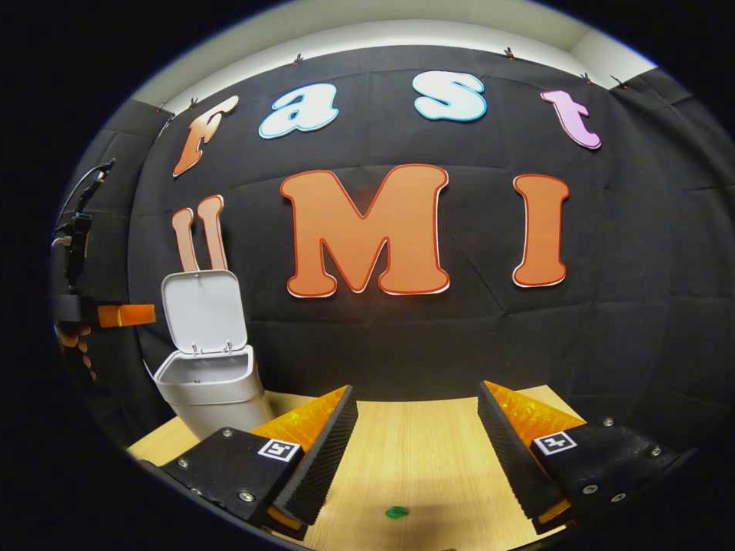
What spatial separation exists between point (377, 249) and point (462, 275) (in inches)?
7.52

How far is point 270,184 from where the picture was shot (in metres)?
0.538

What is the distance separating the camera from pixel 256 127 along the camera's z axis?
1.724 ft

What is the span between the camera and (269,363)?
61.7 cm

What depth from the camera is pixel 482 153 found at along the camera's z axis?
1.451 feet

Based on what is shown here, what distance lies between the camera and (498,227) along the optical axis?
0.464 metres

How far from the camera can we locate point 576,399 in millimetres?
481

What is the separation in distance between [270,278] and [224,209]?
0.830 feet

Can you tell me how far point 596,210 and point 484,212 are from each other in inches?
13.22

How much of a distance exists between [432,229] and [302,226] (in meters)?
0.282

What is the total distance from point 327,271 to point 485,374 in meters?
0.487

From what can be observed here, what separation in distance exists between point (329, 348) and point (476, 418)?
41.9 cm

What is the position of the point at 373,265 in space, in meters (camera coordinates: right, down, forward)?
(0.012, -0.023, 0.515)

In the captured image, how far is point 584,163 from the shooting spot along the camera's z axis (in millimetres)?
385

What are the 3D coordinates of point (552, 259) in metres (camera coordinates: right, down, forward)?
(0.420, -0.047, 0.447)

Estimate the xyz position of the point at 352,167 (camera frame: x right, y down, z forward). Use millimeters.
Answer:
(-41, -268, 495)

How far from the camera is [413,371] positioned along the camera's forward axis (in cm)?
55.6

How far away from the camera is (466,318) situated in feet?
1.671
